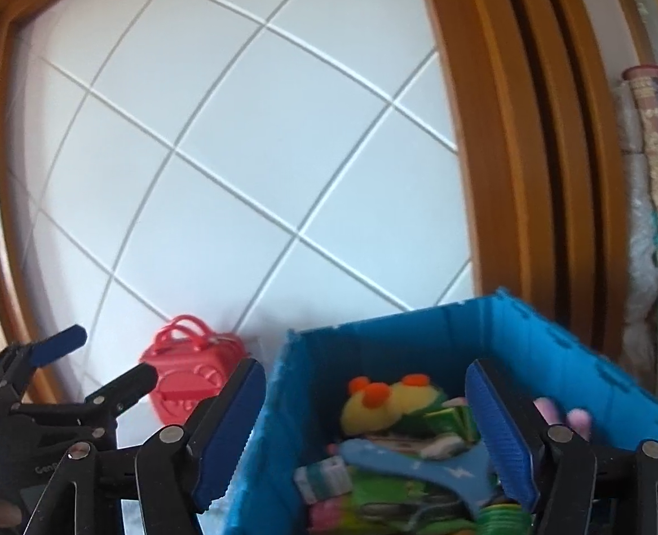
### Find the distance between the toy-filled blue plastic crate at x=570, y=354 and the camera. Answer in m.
0.348

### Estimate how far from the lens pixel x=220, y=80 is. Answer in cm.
81.0

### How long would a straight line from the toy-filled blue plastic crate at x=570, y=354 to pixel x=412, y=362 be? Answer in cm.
30.8

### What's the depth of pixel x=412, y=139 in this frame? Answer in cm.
83.7

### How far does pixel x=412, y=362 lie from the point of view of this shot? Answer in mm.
610

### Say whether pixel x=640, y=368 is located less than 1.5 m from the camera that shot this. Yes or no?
yes

